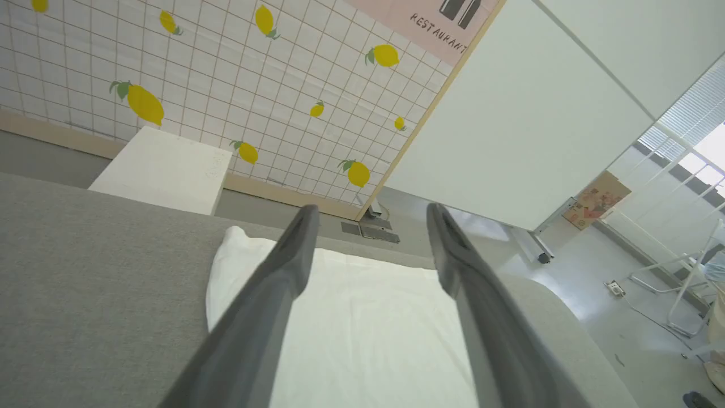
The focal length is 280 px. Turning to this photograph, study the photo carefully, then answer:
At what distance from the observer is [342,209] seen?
101.2cm

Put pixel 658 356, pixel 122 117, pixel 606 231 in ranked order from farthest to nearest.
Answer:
pixel 606 231, pixel 658 356, pixel 122 117

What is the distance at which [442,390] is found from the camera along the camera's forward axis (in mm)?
298

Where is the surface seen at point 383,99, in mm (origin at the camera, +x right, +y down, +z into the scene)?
(64, -261, 772)

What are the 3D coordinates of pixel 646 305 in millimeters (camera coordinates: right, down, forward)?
(2160, 850, 1982)

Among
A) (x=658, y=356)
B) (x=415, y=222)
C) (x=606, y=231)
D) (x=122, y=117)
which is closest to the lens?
(x=122, y=117)

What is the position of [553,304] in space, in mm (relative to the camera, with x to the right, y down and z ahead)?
(421, 241, 594)

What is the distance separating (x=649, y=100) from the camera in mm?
1153

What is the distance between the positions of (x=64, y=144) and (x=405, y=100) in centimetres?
92.2

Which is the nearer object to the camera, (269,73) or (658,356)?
(269,73)

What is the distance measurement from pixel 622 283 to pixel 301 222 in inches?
115.60

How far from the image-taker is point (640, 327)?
166.9 centimetres

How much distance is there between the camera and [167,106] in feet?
2.259

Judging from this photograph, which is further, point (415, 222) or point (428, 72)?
point (415, 222)

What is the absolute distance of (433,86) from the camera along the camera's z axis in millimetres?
773

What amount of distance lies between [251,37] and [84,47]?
0.360 meters

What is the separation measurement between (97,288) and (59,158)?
74.4 cm

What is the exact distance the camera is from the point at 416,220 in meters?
1.293

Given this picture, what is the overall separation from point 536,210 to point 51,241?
1.765m

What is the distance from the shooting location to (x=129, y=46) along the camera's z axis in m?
0.592

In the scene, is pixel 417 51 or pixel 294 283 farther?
pixel 417 51

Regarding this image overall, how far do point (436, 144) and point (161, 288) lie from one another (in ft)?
3.346

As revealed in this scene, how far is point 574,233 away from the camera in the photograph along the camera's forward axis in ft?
8.038
